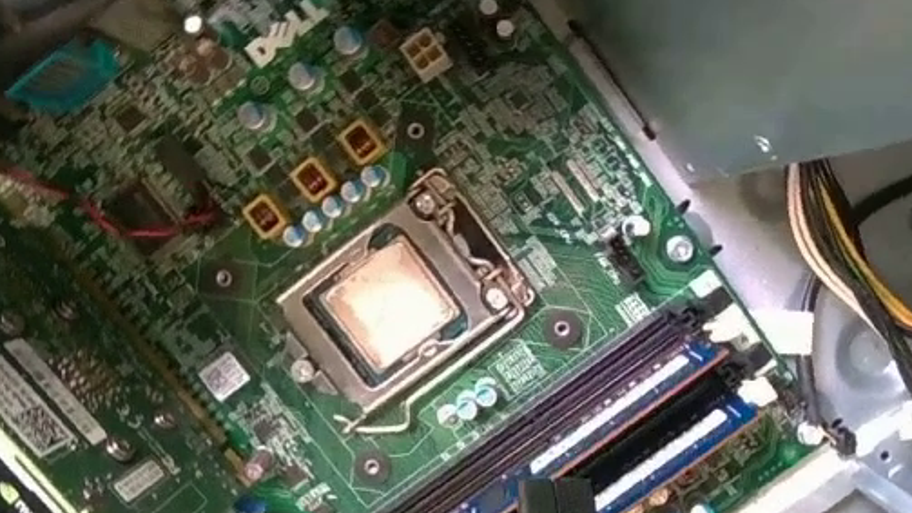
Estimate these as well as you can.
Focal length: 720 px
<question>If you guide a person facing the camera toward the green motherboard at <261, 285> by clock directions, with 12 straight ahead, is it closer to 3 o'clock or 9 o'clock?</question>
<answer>3 o'clock</answer>
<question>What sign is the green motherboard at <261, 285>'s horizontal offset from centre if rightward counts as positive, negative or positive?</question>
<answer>negative</answer>
